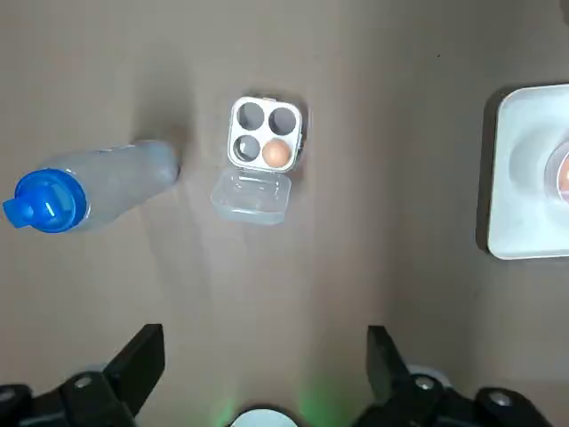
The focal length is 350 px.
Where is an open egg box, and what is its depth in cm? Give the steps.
Pixel: (265, 133)
Endpoints: (228, 153), (291, 168)
Apparent size = √((291 − 228)² + (168 − 153)²) = 65 px
Physical size ≈ 9.7 cm
Depth = focal length × physical size ÷ apparent size = 350 × 9.7 ÷ 65 = 52.2 cm
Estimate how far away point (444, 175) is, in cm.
54.3
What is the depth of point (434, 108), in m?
0.517
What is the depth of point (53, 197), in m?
0.321
